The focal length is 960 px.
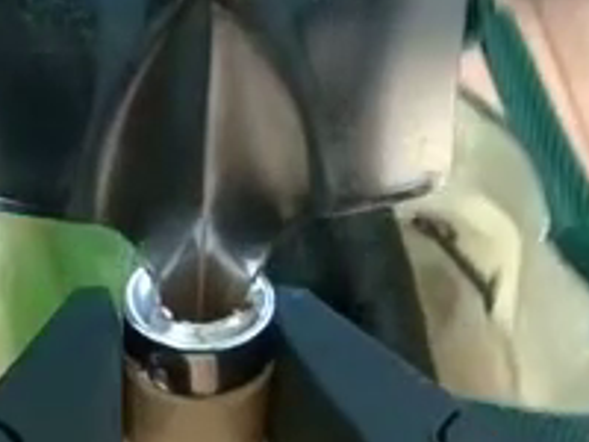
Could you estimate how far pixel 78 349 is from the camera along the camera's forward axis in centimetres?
8.6

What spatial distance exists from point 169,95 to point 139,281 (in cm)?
1.9

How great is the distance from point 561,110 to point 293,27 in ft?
1.339

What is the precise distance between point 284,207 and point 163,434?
0.083 ft

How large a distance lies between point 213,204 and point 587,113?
410 mm

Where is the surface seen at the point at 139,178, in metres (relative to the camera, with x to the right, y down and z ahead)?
(-0.015, -0.004, 0.091)

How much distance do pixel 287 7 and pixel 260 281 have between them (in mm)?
28

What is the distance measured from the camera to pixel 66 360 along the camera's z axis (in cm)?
8.4

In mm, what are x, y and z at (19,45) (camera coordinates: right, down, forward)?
(-26, -17, 88)

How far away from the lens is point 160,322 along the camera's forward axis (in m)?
0.093

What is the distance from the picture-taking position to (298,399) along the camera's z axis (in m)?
0.085

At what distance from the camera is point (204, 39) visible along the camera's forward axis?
0.284 feet

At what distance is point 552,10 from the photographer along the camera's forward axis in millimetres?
567

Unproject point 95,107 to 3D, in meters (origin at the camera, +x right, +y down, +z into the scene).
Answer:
(-0.019, -0.011, 0.089)

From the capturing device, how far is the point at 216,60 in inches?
3.44

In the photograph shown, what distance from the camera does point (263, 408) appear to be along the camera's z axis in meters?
0.096

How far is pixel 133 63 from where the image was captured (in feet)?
0.287
